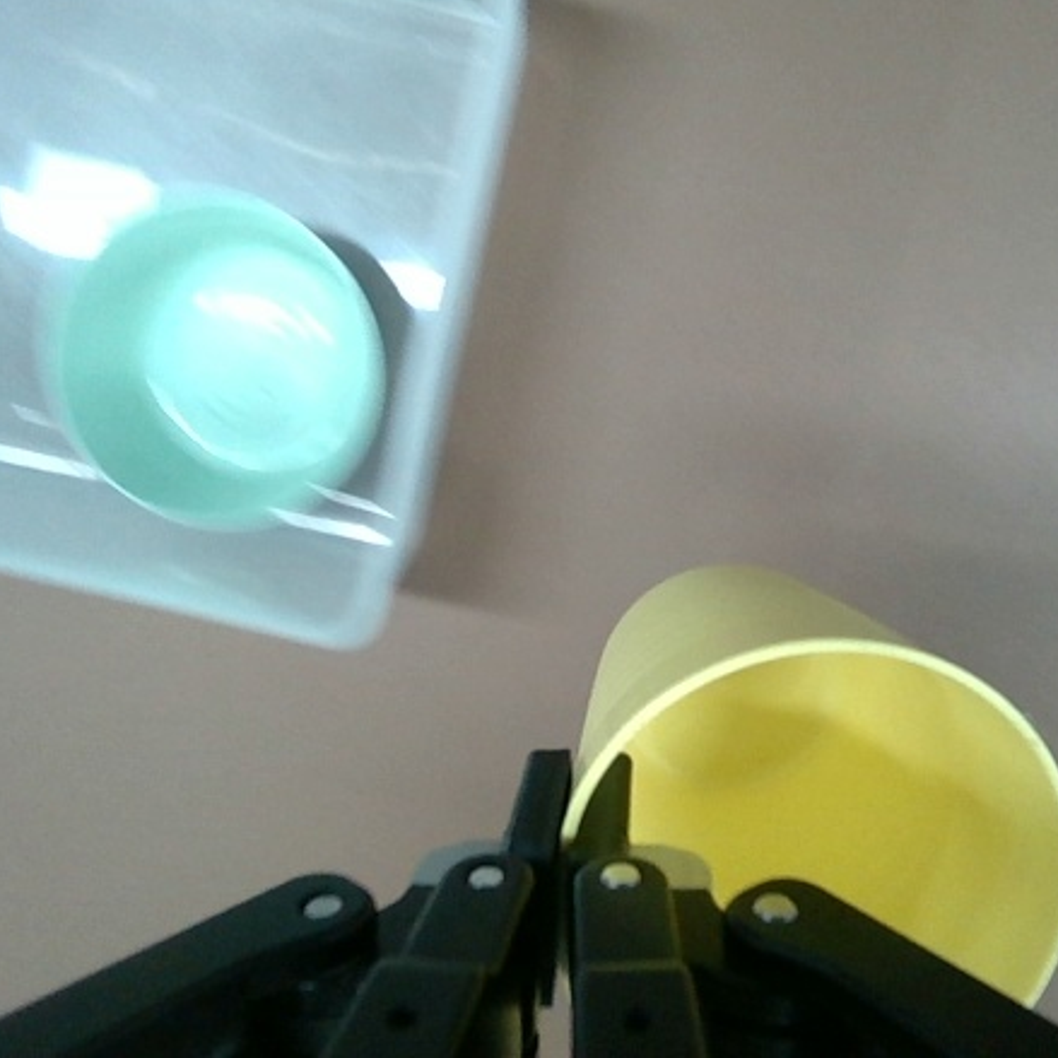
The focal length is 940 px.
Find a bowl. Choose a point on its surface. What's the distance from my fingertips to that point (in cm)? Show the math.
Where the fingertips would meet: pixel (575, 843), depth ≈ 16.4 cm
Bowl: pixel (218, 391), depth ≈ 38.0 cm
Forward = object depth - fingertip depth = 38.0 - 16.4 = 21.6 cm
Right of the fingertips ≈ -16.0 cm
Down from the fingertips ≈ -10.2 cm
Distance = √(forward² + right² + down²) = √(21.6² + (-16.0)² + (-10.2)²) = 28.8 cm
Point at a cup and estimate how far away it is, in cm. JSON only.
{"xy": [832, 782], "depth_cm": 21.0}
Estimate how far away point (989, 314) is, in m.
0.382
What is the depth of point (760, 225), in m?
0.375
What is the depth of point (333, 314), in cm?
37.6
